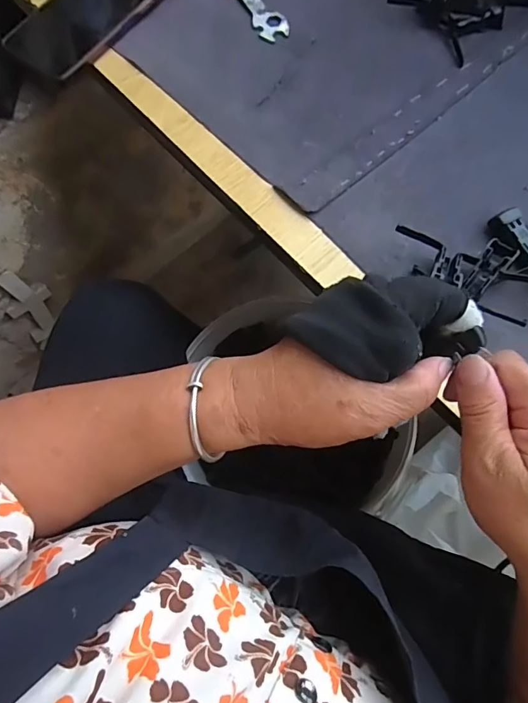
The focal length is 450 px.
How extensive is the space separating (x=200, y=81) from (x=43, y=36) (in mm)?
388

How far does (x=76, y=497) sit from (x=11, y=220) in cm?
50.0

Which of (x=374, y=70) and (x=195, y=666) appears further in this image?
(x=374, y=70)

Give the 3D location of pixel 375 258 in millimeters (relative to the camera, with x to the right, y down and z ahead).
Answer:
(84, -69, 341)

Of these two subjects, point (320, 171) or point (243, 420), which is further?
point (320, 171)

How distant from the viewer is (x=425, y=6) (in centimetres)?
41.4

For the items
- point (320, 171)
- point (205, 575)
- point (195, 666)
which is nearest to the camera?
point (195, 666)

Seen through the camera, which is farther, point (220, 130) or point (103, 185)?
point (103, 185)

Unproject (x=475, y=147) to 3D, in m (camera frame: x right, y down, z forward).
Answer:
(0.173, -0.165, 0.372)

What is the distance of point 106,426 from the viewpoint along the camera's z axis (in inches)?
9.58

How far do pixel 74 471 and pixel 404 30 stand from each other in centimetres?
45.4

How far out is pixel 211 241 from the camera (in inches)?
35.85

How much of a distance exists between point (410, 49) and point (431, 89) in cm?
4.8

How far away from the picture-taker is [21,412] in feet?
0.847

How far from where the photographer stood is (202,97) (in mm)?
408

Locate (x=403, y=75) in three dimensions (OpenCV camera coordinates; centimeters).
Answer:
(12.0, -23.7, 39.8)

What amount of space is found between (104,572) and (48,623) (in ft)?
0.109

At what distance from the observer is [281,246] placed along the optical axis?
1.158 ft

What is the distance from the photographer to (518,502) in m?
0.205

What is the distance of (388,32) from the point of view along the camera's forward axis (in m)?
0.417

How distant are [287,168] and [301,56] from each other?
122mm

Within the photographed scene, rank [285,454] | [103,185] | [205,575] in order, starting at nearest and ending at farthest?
1. [205,575]
2. [285,454]
3. [103,185]

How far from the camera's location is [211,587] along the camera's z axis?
23.8cm
